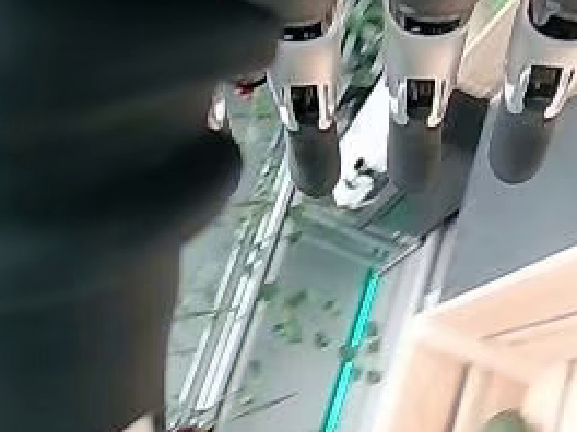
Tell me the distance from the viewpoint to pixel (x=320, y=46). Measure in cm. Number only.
17.4

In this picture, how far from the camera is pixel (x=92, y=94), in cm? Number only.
5.3

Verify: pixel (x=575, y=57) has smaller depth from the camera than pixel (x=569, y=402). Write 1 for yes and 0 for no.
1

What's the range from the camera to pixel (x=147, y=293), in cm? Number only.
6.2

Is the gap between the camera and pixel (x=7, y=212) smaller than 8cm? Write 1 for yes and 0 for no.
1

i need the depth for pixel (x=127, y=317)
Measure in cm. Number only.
6.1

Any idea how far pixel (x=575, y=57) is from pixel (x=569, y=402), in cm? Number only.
43.8

